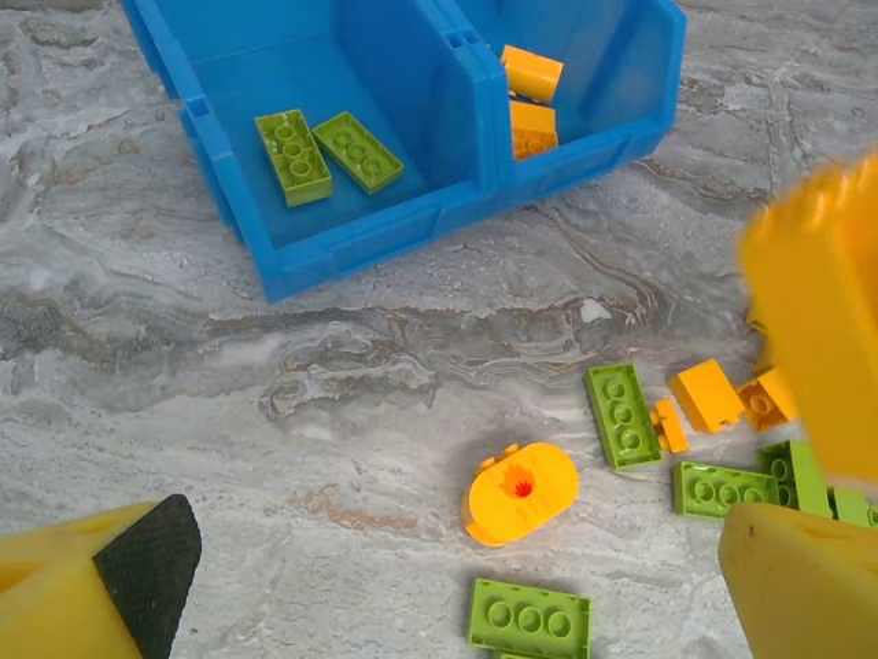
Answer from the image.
Were the photo printed and hung upside down on a wall, which of the lime green lego at column 343, row 136 or the lime green brick at column 708, row 490 would be seen nearer the floor?
Answer:
the lime green lego
Pushing the lime green brick at column 708, row 490 rightward: does that bring it nearer the image centre?
Answer:
no
In an upside-down mirrored copy of this picture, flipped only top to bottom, which half holds the lime green brick at column 708, row 490: right or left?
Answer:
right
